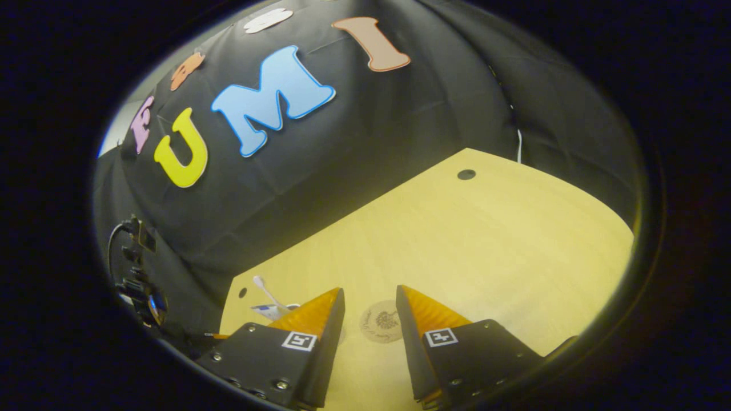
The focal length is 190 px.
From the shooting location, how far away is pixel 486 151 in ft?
1.814

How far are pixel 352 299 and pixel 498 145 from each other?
739mm

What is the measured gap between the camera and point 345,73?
38.0cm

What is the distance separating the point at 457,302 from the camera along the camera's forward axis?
0.213 m

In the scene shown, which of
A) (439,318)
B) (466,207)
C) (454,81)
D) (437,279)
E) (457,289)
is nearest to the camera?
(439,318)

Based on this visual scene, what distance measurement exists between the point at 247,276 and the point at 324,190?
506 mm

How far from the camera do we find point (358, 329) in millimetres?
250

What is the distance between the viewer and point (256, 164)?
46.5cm

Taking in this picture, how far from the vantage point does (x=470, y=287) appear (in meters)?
0.221

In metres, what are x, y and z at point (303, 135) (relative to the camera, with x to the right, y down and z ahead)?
(-0.177, -0.241, 0.457)

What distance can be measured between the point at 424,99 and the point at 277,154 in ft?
1.632

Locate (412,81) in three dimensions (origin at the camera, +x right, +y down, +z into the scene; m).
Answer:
(0.146, -0.461, 0.428)

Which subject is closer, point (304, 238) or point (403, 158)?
point (403, 158)

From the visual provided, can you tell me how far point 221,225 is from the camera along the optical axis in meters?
0.519

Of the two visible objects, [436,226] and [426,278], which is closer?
[426,278]

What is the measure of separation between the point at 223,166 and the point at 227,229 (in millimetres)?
262

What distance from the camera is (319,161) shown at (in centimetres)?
50.5

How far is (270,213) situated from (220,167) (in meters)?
0.251

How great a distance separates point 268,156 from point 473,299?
2.001 ft

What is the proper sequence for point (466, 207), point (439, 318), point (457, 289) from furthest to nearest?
1. point (466, 207)
2. point (457, 289)
3. point (439, 318)

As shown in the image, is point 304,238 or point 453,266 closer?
point 453,266

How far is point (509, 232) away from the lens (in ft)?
0.816

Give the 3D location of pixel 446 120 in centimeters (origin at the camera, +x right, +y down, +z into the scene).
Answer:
(27.8, -35.0, 51.8)
